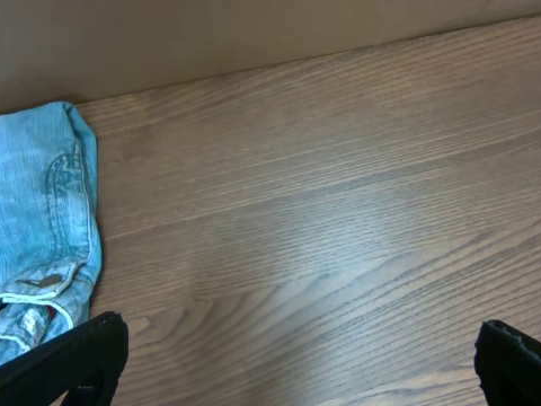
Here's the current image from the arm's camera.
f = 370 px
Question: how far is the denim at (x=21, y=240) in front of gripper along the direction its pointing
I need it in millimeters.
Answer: 216 millimeters

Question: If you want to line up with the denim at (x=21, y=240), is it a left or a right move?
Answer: left

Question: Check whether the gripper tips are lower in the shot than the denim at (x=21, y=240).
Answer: yes

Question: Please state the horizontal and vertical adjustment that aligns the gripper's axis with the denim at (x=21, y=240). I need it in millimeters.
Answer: left by 263 millimeters, then down by 107 millimeters

